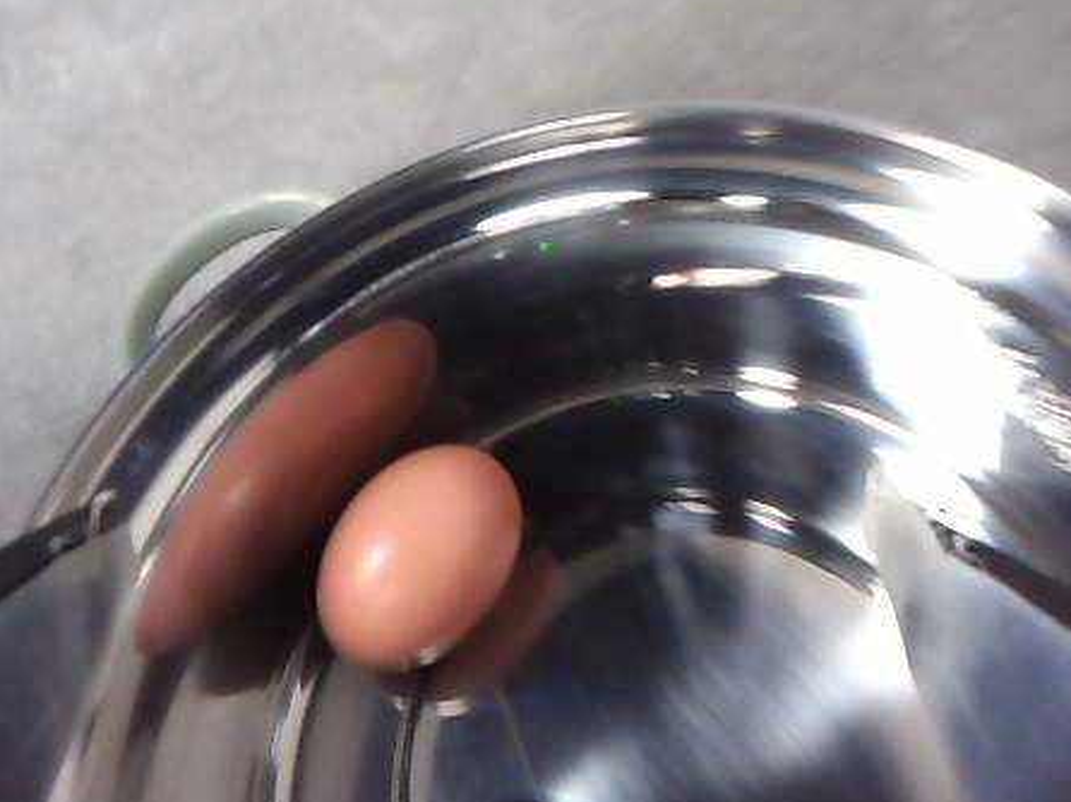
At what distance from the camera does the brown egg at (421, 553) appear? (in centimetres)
approx. 23.4 cm
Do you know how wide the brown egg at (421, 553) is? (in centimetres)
approx. 5.4 cm
